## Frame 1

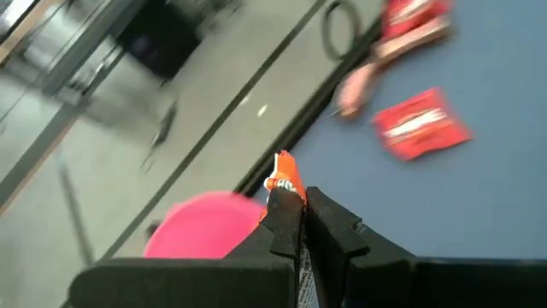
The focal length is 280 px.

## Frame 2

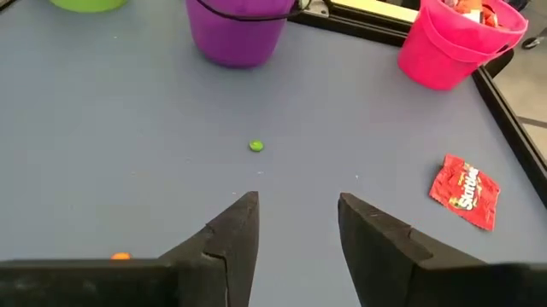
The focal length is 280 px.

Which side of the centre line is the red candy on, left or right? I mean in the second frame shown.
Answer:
right
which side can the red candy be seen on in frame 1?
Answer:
right
